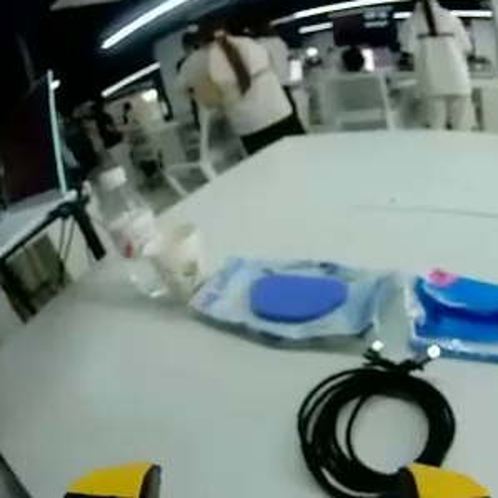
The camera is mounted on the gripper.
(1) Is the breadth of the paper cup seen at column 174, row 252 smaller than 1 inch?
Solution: no
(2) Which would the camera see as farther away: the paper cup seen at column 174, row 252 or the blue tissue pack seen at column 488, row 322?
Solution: the paper cup
